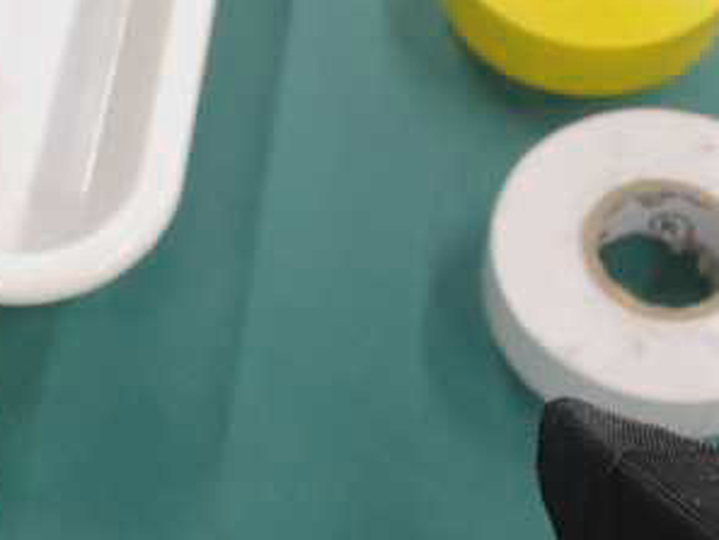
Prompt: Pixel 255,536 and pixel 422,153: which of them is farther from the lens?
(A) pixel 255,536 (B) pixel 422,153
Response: B

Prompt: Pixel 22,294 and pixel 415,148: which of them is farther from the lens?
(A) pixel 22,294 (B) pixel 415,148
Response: B

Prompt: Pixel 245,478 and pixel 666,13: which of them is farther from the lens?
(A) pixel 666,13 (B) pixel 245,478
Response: A

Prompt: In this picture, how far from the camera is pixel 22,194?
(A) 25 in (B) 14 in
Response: B

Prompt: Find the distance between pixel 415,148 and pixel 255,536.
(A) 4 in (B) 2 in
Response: A

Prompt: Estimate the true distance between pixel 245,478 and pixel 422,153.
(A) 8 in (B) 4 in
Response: B

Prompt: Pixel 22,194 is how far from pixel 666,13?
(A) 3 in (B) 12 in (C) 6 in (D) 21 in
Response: C

